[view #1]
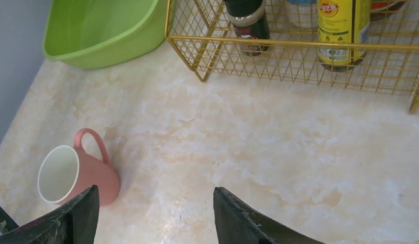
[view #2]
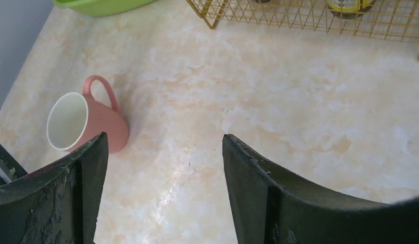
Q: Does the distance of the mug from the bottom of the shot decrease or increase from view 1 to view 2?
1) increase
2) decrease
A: 1) increase
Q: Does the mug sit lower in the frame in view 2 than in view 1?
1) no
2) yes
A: 1) no
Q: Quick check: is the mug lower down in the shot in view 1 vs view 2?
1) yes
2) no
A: 1) yes
